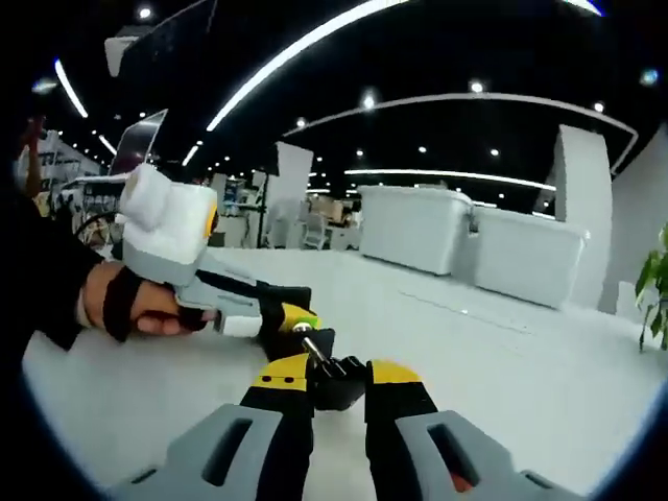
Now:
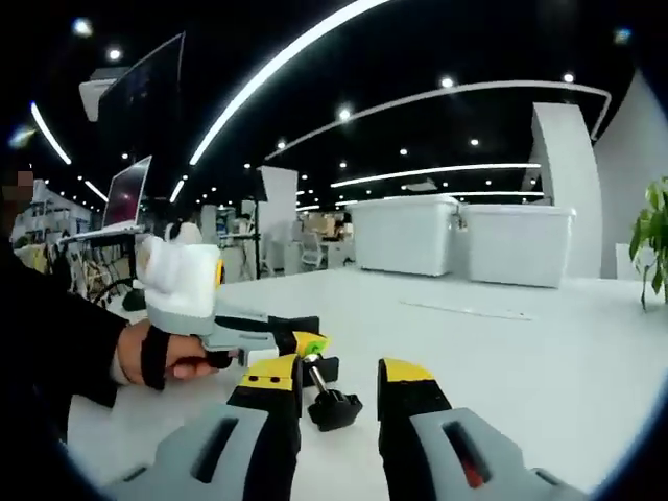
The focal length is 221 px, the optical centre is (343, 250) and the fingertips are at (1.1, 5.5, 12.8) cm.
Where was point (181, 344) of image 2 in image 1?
[152, 294]
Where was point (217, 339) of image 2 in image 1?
[193, 294]
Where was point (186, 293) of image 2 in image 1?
[169, 234]
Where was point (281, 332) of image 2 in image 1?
[268, 300]
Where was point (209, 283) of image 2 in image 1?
[197, 226]
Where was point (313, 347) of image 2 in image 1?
[303, 320]
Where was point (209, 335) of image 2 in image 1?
[185, 287]
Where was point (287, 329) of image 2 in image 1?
[275, 298]
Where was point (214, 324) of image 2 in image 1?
[194, 276]
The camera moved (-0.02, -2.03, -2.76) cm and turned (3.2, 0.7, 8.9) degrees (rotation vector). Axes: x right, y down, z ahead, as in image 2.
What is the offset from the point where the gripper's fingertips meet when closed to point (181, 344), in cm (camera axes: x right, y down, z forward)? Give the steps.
Same point in image 1: (152, 294)
Lens distortion: too large to triangulate
Depth by eye ≈ 13.8 cm
Right of the camera ≈ -13.9 cm
Down from the camera ≈ 8.1 cm
Offset = (right, down, depth) − fingertips = (-13.9, 8.1, 13.8) − (1.1, 5.5, 12.8) = (-15.0, 2.6, 1.0) cm
Would the fingertips close on that exact spot? no
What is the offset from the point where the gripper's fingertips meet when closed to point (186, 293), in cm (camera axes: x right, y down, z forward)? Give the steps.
Same point in image 1: (169, 234)
Lens distortion: too large to triangulate
Depth by eye ≈ 13.7 cm
Right of the camera ≈ -12.2 cm
Down from the camera ≈ 3.3 cm
Offset = (right, down, depth) − fingertips = (-12.2, 3.3, 13.7) − (1.1, 5.5, 12.8) = (-13.3, -2.2, 0.9) cm
Would the fingertips close on that exact spot? no
